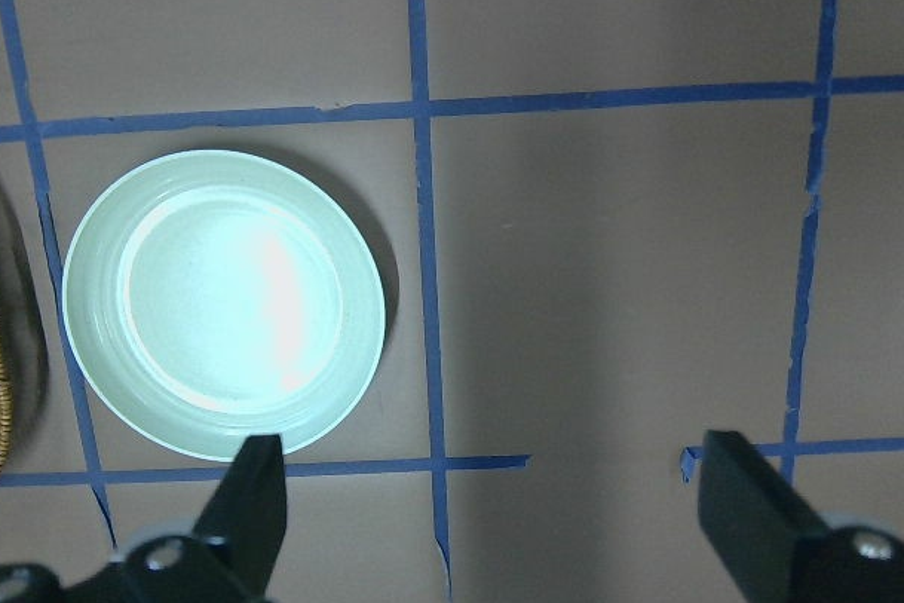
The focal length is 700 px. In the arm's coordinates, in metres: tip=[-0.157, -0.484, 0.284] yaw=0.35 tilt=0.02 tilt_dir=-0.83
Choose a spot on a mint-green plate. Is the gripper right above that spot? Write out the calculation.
Mint-green plate: at (226, 309)
Spot straight below the gripper: (465, 244)
Offset right in the image: about -0.154 m
Offset up in the image: about -0.039 m
Image right, in the arm's axes = (cos(yaw), sin(yaw)) = (cos(0.35), sin(0.35)) = (0.939, 0.343)
Image up, in the arm's axes = (-sin(yaw), cos(yaw)) = (-0.343, 0.939)
Move = offset right * image right + offset up * image up = -0.154 * (0.939, 0.343) + (-0.039) * (-0.343, 0.939) = (-0.131, -0.089) m
Goal = tip + move = (-0.157, -0.484) + (-0.131, -0.089) = (-0.288, -0.573) m
Length of the move = sqrt((-0.131)^2 + (-0.089)^2) = 0.158 m
Lined up (within 0.02 m)? 0.158 >= 0.02, so no
